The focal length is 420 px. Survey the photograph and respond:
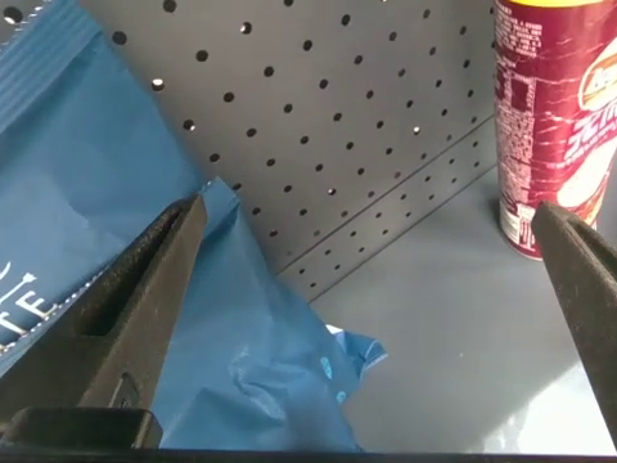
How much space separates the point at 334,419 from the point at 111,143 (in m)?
0.15

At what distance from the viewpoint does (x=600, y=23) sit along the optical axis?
0.16m

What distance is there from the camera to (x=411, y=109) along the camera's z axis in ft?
0.93

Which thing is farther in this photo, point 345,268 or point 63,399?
point 345,268

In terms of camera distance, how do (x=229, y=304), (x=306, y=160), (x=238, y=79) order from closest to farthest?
(x=229, y=304) < (x=238, y=79) < (x=306, y=160)

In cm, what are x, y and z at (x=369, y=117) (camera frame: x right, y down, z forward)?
(4.0, -7.4, 27.1)

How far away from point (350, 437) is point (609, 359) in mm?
145

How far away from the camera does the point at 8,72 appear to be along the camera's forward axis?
13.2 cm

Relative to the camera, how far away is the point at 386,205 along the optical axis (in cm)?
32.9

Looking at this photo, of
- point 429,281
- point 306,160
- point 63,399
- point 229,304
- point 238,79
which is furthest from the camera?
point 429,281

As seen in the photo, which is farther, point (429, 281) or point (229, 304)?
point (429, 281)

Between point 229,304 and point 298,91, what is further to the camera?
point 298,91

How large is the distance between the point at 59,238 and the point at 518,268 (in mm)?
294

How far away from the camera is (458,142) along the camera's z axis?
1.071ft

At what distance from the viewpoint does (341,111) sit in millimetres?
258

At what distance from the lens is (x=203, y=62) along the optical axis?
0.663ft

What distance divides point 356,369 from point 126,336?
0.817 feet

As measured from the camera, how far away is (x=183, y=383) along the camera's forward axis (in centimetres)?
16.0

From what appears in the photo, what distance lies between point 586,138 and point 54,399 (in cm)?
24.5

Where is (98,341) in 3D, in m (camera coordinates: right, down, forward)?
(-0.038, 0.020, 0.078)

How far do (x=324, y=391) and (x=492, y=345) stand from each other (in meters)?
0.15

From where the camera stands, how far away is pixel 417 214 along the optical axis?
0.36 m

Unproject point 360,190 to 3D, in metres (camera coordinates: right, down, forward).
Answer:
(0.039, -0.030, 0.308)
